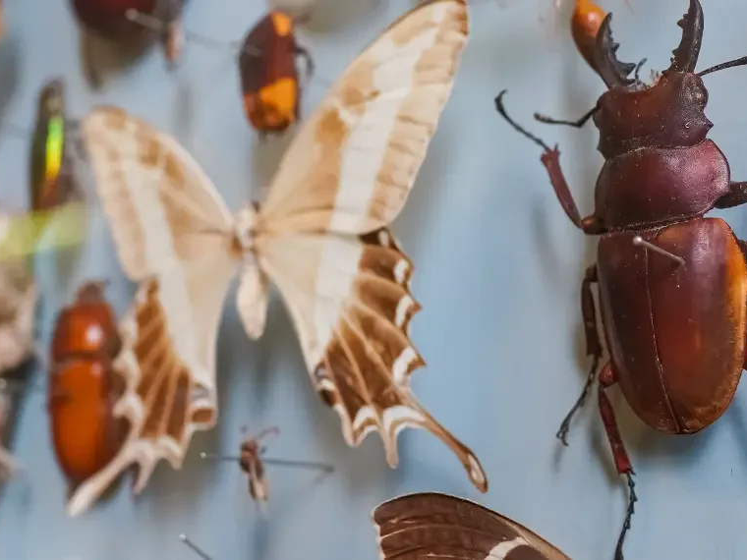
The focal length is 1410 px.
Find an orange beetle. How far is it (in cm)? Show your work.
Position in the image: (85, 385)
Endpoints: (83, 479), (86, 283)
Size in the image = √((86 − 83)² + (479 − 283)²) = 196 px
Physical size ≈ 3.3 cm
Distance = focal length × physical size ÷ size in the image = 1410 × 3.3 ÷ 196 = 23.7 cm
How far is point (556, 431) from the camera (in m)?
0.201
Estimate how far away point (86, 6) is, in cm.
24.7
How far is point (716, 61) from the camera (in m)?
0.195
